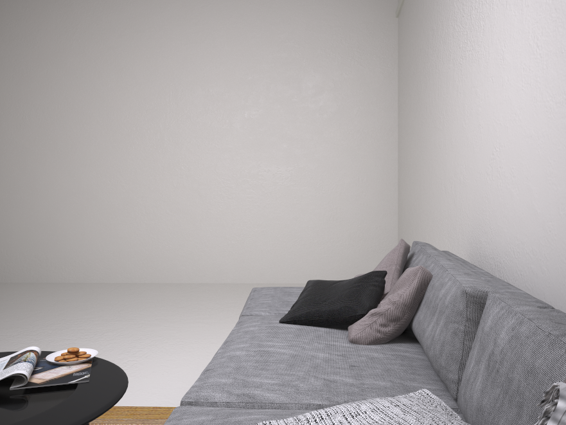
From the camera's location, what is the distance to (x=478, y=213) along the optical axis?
2.74 m

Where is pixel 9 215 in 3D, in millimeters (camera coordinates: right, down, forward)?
(-3125, 29, 6637)

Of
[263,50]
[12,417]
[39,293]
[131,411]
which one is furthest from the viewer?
[263,50]

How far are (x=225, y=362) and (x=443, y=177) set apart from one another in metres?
2.20

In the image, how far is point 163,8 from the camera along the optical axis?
251 inches

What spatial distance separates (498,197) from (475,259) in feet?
1.63

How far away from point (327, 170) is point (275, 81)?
1.14 meters

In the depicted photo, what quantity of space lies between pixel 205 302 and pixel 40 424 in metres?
3.90

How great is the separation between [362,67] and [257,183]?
5.62 ft

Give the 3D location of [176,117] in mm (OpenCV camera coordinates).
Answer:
(-1193, -1065, 6421)

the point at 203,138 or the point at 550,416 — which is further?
the point at 203,138

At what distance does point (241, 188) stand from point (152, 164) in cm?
104

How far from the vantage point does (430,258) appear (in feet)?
7.86

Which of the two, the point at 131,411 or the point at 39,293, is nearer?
the point at 131,411

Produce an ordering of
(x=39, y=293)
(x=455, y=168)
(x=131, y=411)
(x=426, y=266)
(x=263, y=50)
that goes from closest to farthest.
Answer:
(x=426, y=266) < (x=131, y=411) < (x=455, y=168) < (x=39, y=293) < (x=263, y=50)

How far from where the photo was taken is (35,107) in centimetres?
656

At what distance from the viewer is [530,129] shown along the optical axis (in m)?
2.01

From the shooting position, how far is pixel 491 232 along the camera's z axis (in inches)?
99.3

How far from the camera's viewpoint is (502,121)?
234 centimetres

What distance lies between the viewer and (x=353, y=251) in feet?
20.7

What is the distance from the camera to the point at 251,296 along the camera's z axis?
3.01 meters

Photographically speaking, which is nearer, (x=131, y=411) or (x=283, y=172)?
(x=131, y=411)

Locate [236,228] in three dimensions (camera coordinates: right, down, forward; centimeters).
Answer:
(-52, 18, 641)
